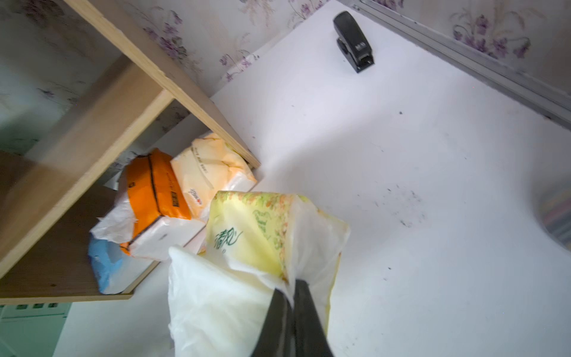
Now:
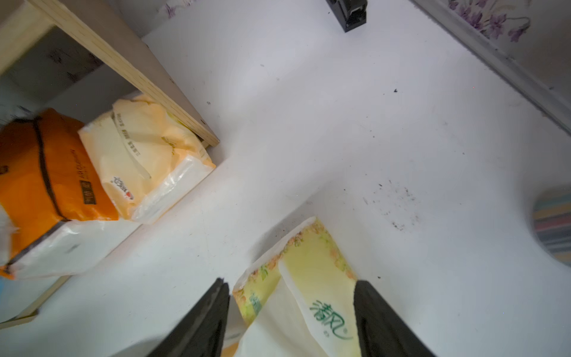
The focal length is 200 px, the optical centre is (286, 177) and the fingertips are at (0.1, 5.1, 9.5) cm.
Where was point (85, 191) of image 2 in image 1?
[173, 198]
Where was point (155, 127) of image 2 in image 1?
[217, 155]
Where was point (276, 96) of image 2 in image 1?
[303, 127]
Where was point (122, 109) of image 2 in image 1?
[197, 144]
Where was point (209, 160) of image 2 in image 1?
[252, 176]
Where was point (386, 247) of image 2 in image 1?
[396, 242]
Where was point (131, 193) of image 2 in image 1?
[200, 200]
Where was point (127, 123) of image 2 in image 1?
[200, 153]
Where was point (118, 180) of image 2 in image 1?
[193, 191]
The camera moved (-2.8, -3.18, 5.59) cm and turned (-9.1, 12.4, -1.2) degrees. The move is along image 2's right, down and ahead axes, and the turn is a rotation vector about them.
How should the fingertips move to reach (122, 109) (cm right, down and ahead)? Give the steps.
Same point in image 1: (197, 144)
Lens distortion: small, but non-square pixels can throw off triangulation
Depth by eye ≈ 21.5 cm
Right of the camera ≈ -17.7 cm
Down from the camera ≈ -6.9 cm
Offset = (right, down, depth) − fingertips = (-17.7, -6.9, 21.5) − (0.1, 5.1, 9.5) = (-17.8, -12.0, 12.0) cm
Would closing now pinch that exact spot? no
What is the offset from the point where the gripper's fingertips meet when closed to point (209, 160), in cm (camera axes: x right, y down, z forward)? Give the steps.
Same point in image 1: (252, 176)
Lens distortion: small
With the camera's turn undone = (252, 176) rotated by (9.1, -12.4, 1.2) degrees = (204, 141)
Shift in y = 141 − 160 = -19 px
Pixels from centre = 141 − 177 = -36 px
Depth = (focal length × move down − pixels from centre × move ahead) / shift = (200 × (-3.18) − (-36) × 5.59) / (-19) = (-636 − (-201.24)) / (-19) = -434.76 / (-19) = 22.9 cm
Right of the camera = (x − centre x) × depth / focal length = (209 − 286) × 22.9 / 200 = -8.8 cm
Down from the camera = (y − centre y) × depth / focal length = (160 − 177) × 22.9 / 200 = -1.9 cm
Offset = (right, down, depth) − fingertips = (-8.8, -1.9, 22.9) − (0.1, 5.1, 9.5) = (-8.9, -7.0, 13.4) cm
Would closing now pinch that exact spot? no
